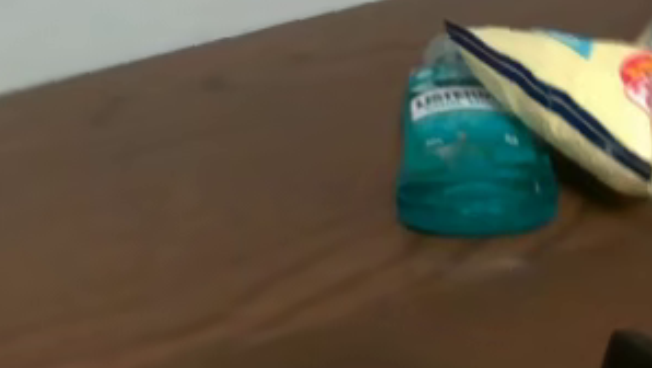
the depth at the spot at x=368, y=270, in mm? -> 357 mm
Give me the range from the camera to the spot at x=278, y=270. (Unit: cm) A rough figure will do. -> 36 cm
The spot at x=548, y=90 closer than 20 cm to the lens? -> nope
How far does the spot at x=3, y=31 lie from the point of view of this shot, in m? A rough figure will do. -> 0.54 m
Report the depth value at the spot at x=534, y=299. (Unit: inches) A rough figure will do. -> 13 in
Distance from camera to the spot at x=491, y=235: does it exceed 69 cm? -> nope
